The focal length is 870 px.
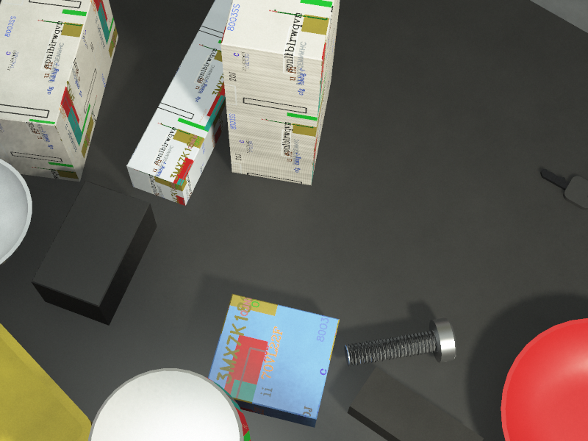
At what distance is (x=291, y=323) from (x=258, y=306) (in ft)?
0.086

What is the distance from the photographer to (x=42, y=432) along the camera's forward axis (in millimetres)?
596

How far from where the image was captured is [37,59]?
625mm

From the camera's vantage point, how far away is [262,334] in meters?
0.602

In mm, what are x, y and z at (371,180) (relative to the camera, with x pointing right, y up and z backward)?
(61, 32, -687)

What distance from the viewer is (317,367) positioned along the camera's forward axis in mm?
594

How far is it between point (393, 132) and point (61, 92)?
10.30 inches

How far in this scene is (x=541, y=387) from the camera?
613 mm

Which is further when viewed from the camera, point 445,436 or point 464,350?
point 464,350

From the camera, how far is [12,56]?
62.5 cm

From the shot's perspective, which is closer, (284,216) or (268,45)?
(268,45)

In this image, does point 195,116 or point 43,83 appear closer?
point 43,83

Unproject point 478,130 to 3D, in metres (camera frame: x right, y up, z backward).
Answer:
(0.150, 0.073, -0.708)

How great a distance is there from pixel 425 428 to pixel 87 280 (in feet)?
0.822

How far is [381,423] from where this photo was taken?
0.585 metres

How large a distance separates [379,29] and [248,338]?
1.000ft

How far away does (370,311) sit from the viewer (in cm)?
64.1

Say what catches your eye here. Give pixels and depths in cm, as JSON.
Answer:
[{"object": "box", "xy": [95, 252], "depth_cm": 61.0}, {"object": "bolt", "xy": [407, 345], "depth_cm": 60.9}]
